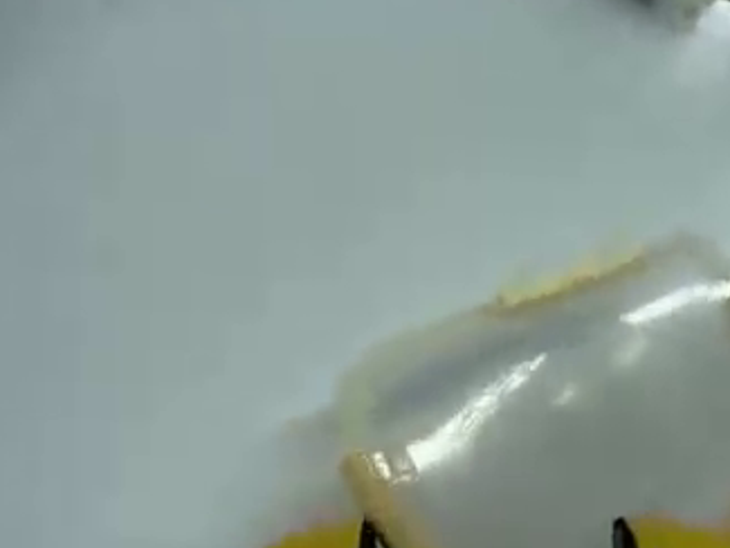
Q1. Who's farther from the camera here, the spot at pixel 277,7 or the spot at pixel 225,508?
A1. That's the spot at pixel 277,7.

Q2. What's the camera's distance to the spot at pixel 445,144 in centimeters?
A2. 27 cm from the camera.

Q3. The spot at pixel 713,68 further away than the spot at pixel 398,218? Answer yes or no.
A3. Yes.

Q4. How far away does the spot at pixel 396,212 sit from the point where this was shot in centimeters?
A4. Estimated at 24 cm.

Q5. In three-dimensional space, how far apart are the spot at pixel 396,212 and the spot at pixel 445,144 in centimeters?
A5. Close to 6 cm.

